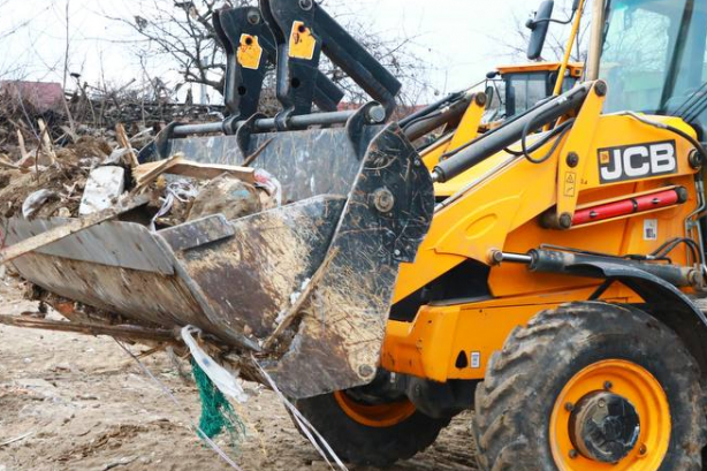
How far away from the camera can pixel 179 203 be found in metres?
4.31

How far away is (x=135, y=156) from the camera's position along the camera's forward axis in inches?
177

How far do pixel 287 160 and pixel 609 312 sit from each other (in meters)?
1.62

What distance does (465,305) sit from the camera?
4.74 m

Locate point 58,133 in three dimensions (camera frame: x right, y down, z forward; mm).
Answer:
(-4620, -1617, 17989)

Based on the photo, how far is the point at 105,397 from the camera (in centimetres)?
859

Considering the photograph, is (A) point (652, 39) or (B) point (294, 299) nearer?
(B) point (294, 299)

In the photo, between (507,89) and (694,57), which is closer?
(694,57)

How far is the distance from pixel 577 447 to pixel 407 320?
2.86 feet

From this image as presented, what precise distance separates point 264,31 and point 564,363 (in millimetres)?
2184

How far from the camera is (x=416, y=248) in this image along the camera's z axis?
4434 millimetres

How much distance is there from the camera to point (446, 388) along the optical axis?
511 centimetres

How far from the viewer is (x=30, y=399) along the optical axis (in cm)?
844

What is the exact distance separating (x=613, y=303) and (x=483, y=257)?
0.63 m

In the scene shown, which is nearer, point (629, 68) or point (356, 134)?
point (356, 134)

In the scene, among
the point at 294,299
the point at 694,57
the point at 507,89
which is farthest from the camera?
the point at 507,89

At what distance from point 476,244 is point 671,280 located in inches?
41.4

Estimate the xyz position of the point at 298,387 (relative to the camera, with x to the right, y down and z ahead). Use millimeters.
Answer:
(-203, 570, 4293)

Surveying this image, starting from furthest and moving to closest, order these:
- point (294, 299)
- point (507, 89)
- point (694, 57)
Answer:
point (507, 89), point (694, 57), point (294, 299)

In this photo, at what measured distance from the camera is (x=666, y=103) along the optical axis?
5.50 meters

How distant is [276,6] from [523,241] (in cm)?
153

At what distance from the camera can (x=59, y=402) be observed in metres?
8.32

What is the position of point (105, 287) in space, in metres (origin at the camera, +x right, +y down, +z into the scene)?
(-1.01, 0.21, 4.68)
